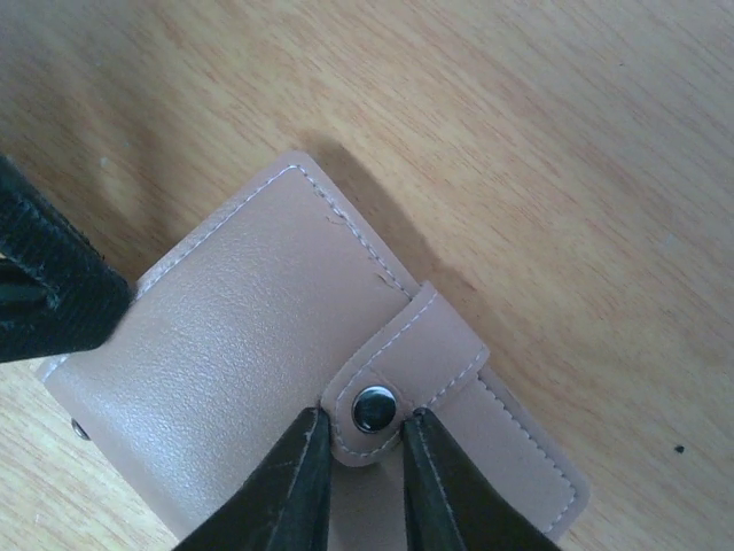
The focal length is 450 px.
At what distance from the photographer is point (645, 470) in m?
0.117

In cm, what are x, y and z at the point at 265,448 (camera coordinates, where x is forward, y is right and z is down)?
(9.6, -2.1, 3.8)

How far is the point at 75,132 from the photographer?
0.370 ft

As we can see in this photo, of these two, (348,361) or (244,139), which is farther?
(244,139)

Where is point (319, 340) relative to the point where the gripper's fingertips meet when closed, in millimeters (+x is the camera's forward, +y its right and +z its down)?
(2, -10, -19)

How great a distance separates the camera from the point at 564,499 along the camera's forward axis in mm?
100

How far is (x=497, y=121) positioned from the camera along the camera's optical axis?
0.114m

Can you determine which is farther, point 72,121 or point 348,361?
point 72,121

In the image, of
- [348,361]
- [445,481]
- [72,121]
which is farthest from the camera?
[72,121]

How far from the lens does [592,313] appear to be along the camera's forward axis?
0.380ft

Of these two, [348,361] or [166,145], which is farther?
[166,145]

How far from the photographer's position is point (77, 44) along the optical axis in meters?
0.112

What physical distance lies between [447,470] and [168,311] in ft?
0.216

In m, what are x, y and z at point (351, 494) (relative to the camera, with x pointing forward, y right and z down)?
(0.094, -0.003, 0.046)

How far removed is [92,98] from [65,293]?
57mm

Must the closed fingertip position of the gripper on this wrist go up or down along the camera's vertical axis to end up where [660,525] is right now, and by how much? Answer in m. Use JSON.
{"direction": "down", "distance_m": 0.032}

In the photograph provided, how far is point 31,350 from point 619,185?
5.40 inches

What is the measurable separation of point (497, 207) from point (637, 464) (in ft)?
0.251

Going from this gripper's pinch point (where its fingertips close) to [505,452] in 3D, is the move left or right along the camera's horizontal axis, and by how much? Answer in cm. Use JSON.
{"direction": "right", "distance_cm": 3.0}

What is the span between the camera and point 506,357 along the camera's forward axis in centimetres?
11.5

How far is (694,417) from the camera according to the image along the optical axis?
11.7cm

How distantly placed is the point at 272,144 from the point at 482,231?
0.189 feet

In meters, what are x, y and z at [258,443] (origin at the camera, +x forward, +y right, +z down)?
(0.096, -0.022, 0.037)

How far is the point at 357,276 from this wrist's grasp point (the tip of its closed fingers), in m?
0.033

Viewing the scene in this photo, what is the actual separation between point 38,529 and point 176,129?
0.108 metres

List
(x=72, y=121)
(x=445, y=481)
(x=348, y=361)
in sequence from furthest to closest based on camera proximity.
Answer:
(x=72, y=121) → (x=348, y=361) → (x=445, y=481)

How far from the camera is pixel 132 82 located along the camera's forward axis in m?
0.113
